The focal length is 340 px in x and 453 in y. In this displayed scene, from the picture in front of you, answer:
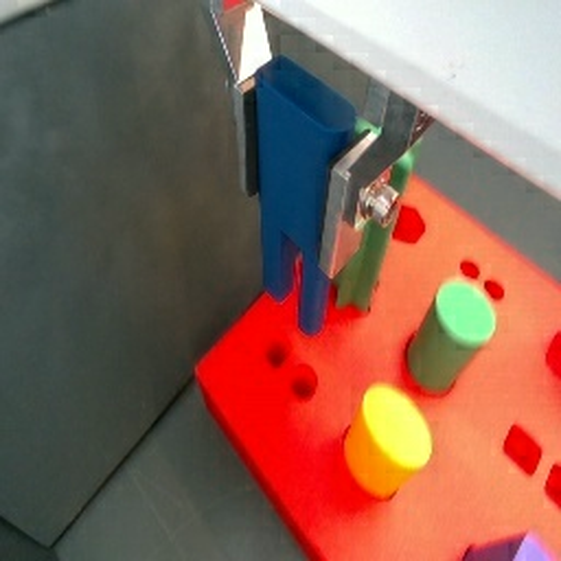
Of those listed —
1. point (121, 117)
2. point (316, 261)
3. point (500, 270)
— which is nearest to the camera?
point (316, 261)

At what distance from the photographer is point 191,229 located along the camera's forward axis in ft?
0.881

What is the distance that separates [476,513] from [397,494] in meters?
0.043

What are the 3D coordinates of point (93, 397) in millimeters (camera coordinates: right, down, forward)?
(-122, 58, 231)

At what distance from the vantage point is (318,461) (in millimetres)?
202

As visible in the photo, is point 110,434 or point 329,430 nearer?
point 329,430

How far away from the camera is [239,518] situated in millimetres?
233

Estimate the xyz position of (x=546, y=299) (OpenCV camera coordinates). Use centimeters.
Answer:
(20.3, 0.9, 25.3)

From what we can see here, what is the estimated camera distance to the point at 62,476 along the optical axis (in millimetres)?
221

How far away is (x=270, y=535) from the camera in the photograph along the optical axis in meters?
0.228

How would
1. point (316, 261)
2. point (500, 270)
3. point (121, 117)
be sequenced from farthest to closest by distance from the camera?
point (500, 270)
point (121, 117)
point (316, 261)

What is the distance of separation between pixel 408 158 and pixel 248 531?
0.200m

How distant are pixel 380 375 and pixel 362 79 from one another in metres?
0.260

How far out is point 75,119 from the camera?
0.221 m

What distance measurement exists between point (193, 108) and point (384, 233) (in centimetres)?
16.4

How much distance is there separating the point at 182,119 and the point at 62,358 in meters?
0.152

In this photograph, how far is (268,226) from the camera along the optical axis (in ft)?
0.542

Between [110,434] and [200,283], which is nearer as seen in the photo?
[110,434]

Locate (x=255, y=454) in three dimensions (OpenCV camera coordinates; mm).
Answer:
(-11, 77, 204)

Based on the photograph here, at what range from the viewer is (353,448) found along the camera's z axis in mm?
186

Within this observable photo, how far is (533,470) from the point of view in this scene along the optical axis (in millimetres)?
204

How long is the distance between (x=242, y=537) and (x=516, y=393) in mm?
193

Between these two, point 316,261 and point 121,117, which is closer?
point 316,261
